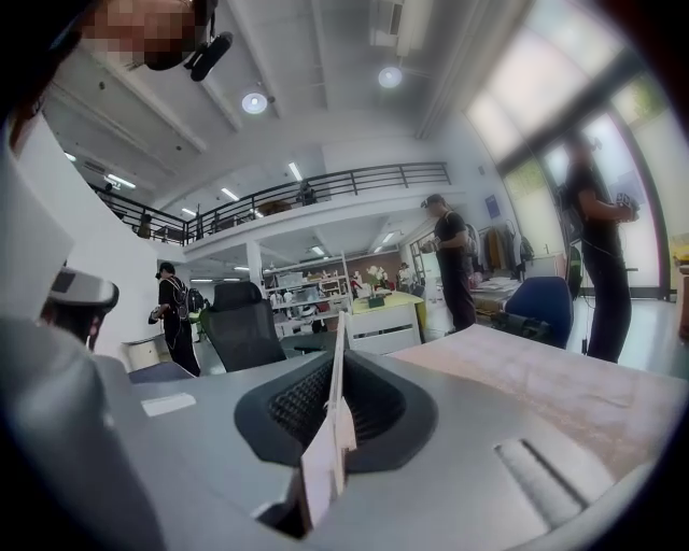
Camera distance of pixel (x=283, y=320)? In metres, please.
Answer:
roughly 3.59 m
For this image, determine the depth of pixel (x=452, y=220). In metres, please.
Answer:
roughly 1.57 m
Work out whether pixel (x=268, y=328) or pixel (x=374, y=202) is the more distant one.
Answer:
pixel (x=374, y=202)
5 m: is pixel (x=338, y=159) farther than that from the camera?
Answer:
no
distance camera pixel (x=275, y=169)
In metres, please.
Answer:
roughly 5.07 m
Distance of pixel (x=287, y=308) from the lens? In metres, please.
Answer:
roughly 3.74 m
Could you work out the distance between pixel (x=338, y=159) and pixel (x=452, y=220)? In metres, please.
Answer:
roughly 3.62 m
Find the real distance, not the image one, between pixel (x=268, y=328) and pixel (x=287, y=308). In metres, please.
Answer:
roughly 2.83 m
